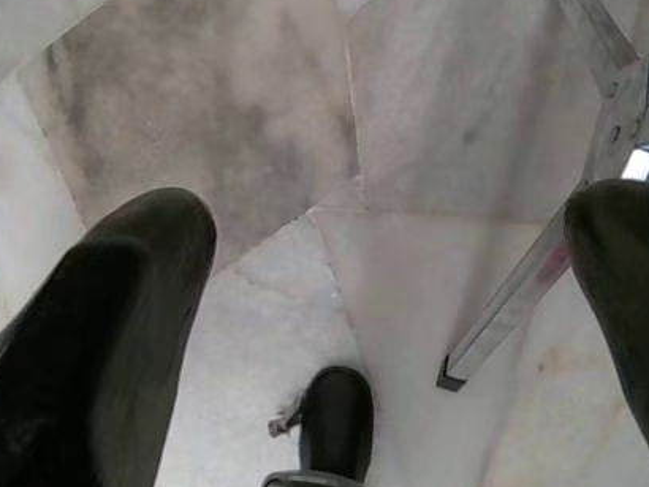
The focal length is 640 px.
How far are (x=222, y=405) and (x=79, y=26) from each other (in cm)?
43.1

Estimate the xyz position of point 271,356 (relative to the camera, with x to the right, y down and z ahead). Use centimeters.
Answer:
(-5.5, 11.4, 66.9)

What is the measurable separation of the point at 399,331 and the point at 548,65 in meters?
0.303

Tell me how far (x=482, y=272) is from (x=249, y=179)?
0.827 ft

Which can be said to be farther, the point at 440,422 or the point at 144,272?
the point at 440,422

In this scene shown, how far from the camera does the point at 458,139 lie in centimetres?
64.4

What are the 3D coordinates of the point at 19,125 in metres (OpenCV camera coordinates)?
(-0.332, -0.128, 0.682)

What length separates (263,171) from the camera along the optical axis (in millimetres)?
661

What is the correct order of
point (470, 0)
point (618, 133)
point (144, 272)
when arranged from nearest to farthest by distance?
1. point (144, 272)
2. point (618, 133)
3. point (470, 0)

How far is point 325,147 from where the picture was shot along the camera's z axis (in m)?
0.654

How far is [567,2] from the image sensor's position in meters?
0.604

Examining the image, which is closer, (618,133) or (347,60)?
(618,133)

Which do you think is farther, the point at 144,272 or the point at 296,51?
the point at 296,51

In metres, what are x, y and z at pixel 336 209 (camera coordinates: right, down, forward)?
(0.012, -0.035, 0.656)

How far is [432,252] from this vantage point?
651 millimetres

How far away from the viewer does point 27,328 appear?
6.4 centimetres

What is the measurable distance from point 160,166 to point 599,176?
45.9cm

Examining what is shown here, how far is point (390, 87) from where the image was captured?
64.7 cm

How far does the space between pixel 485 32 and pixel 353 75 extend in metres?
0.138

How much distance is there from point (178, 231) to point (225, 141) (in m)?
0.591

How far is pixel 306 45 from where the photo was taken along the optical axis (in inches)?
25.63

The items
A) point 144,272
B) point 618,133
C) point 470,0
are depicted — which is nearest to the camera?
point 144,272

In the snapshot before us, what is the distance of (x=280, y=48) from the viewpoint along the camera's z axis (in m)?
0.653
